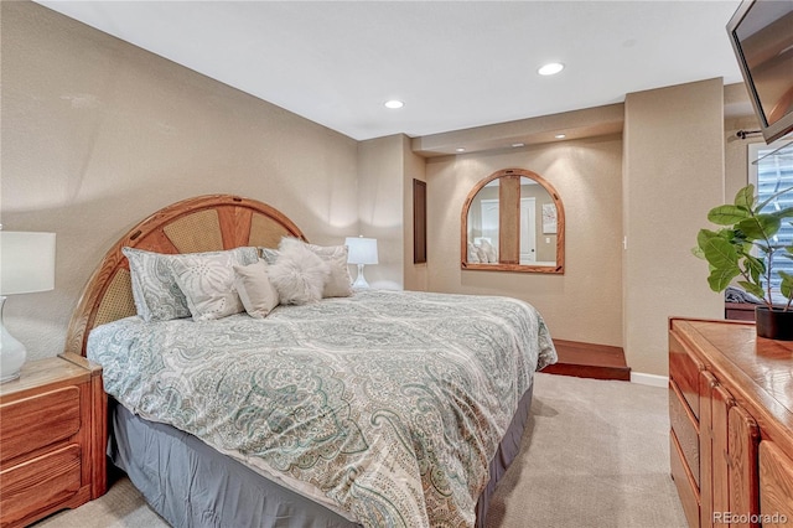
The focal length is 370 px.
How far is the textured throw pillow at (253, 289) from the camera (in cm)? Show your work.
Edges: (246, 265), (264, 317)
True size: about 34.2 cm
Size in pixels = sqrt((264 - 246)^2 + (317 - 265)^2) = 55 px
Depth = focal length * true size / size in pixels = 370 * 34.2 / 55 = 230.1 cm
